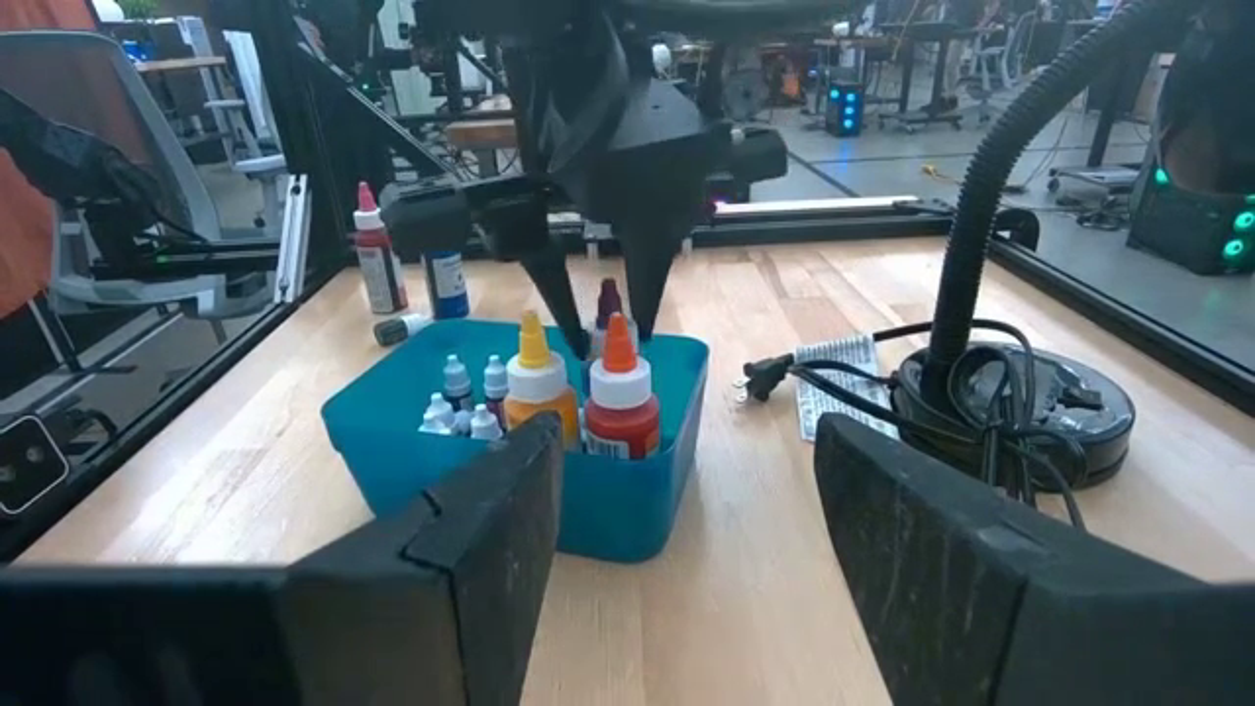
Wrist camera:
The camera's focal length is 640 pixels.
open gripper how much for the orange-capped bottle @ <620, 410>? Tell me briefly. The span of the orange-capped bottle @ <620, 410> from edge to edge is 2.5cm.
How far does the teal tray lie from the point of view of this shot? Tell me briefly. Seen from the camera, the teal tray lies at a depth of 27.7cm.
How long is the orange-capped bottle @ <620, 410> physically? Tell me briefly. Based on the photo, the length of the orange-capped bottle @ <620, 410> is estimated at 6.0cm.
